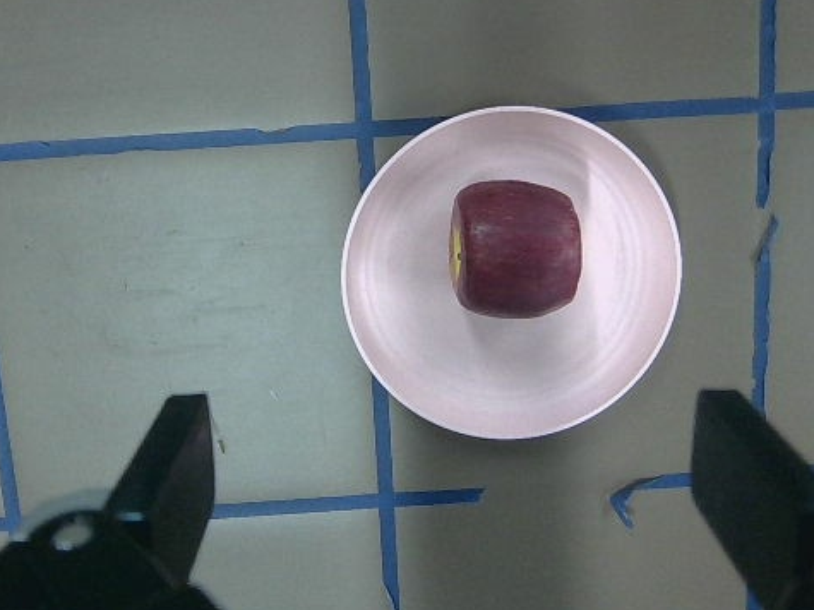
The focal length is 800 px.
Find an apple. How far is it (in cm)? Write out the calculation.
Pixel: (513, 247)
Opposite edges: (515, 180), (515, 317)
Apparent size = 317 - 180 = 137 px
True size ~ 7.2 cm
Distance from the camera = focal length * true size / apparent size = 800 * 7.2 / 137 = 42.0 cm
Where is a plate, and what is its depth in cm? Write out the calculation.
Pixel: (478, 376)
Opposite edges: (341, 272), (681, 272)
Apparent size = 681 - 341 = 340 px
True size ~ 19.5 cm
Distance from the camera = focal length * true size / apparent size = 800 * 19.5 / 340 = 45.9 cm
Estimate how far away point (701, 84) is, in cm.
47.2
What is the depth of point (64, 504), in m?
0.508
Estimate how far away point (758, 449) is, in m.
0.121
